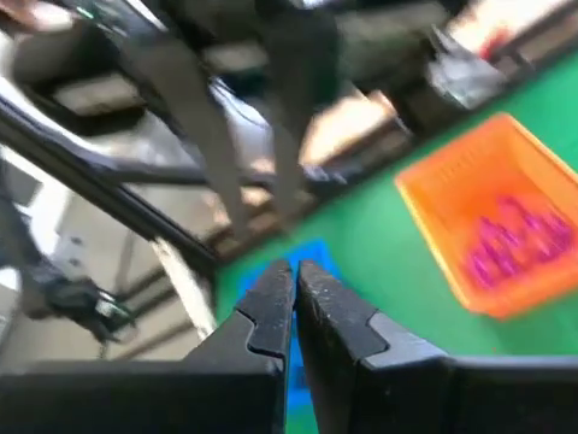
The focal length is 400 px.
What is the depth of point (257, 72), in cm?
17.7
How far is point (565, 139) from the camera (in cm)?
36.0
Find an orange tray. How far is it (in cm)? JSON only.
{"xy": [512, 216], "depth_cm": 34.7}
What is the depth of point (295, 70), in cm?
14.4
